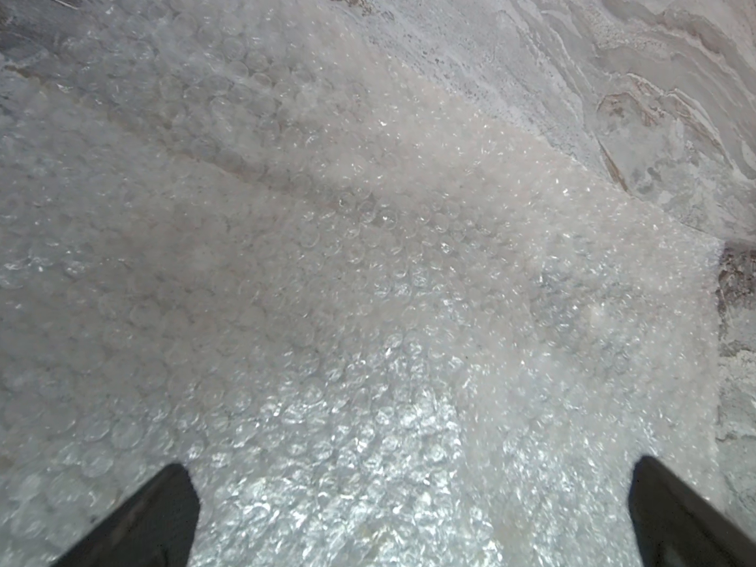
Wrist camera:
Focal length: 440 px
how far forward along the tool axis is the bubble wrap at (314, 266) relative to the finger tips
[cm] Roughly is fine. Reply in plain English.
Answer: Counting only the direction the gripper points, the bubble wrap at (314, 266) is ahead of the jaw tips by 11 cm.
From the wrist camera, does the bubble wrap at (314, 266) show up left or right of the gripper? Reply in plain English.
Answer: To line up with the bubble wrap at (314, 266), the gripper must shift left.
